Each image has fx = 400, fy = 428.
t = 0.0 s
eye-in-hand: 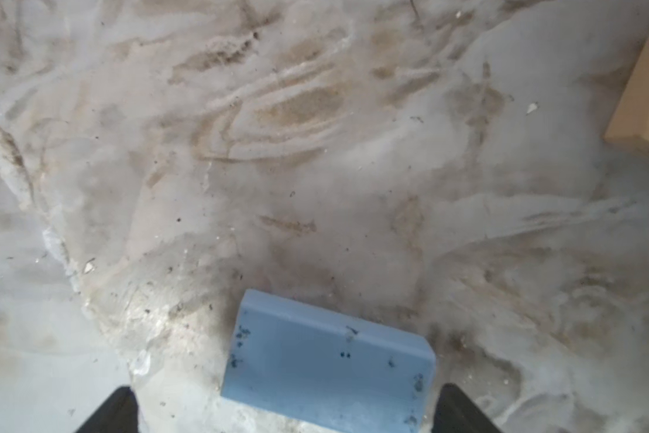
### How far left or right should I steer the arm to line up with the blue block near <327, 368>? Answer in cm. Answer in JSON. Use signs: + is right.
{"right_cm": 1.3}

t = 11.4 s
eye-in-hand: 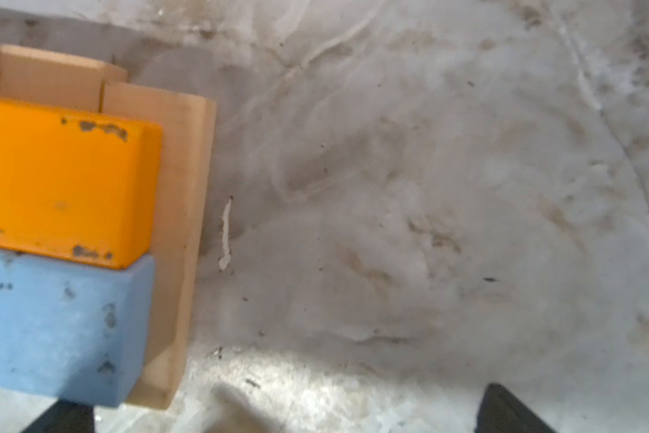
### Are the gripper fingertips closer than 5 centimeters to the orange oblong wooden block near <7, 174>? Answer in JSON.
{"result": false}

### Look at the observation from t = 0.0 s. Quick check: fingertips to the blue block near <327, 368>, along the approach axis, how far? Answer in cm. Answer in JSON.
{"result_cm": 2.1}

